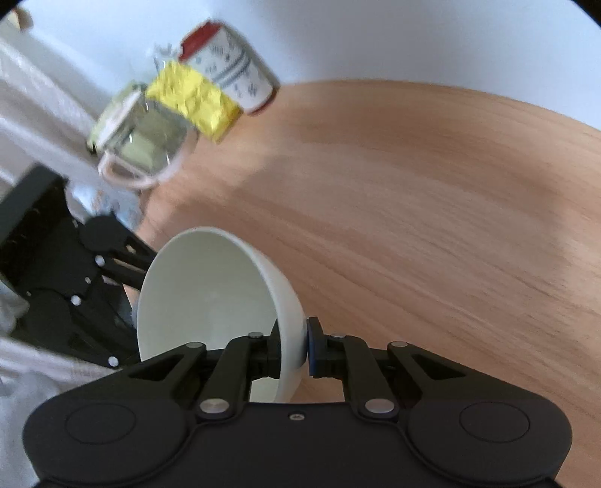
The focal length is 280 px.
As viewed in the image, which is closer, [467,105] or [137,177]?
[467,105]

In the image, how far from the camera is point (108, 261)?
211mm

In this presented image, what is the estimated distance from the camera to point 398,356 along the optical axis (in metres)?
0.081

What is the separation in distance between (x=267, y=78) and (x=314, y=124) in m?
0.185

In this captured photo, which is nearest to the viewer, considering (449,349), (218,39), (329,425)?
(329,425)

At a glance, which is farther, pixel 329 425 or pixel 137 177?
pixel 137 177

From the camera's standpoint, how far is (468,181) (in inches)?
7.96

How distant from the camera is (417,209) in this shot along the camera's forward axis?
223 millimetres

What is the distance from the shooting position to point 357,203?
26.1cm

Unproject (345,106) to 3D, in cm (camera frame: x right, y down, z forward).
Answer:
(6.0, -20.0, 32.0)

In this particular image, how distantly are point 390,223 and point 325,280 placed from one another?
78 mm

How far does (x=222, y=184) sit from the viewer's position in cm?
41.3

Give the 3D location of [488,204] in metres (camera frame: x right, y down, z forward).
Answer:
(0.153, -0.047, 0.186)

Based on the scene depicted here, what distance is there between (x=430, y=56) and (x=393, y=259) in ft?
0.740

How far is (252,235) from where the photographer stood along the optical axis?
33.0 cm

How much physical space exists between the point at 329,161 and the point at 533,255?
229 mm

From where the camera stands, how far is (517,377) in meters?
0.135
